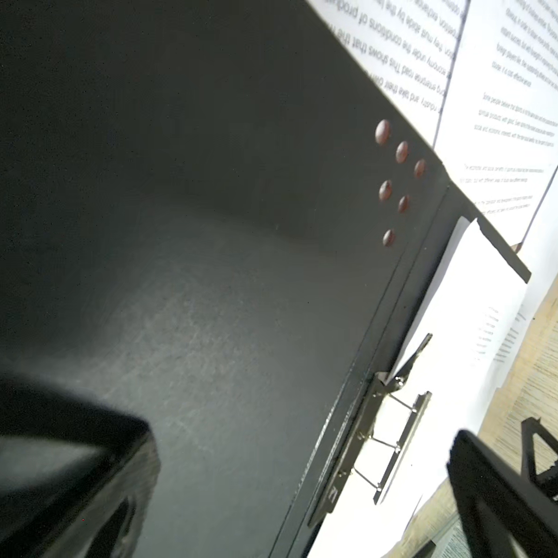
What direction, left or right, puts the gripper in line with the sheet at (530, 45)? Right
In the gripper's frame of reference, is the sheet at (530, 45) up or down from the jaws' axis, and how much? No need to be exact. Up: 11 cm
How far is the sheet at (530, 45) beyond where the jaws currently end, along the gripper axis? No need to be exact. 12 cm
